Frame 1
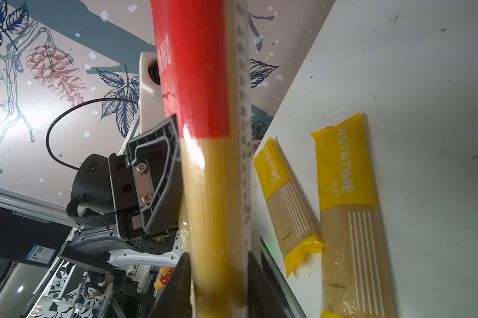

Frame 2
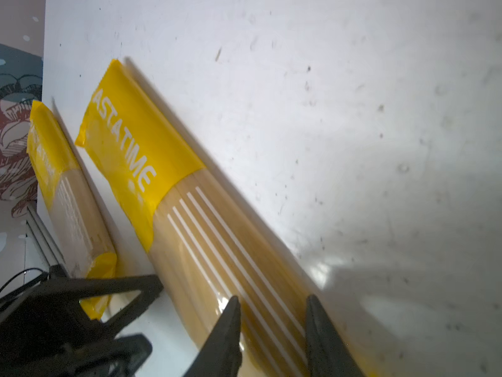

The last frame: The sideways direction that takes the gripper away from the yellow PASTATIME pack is right.
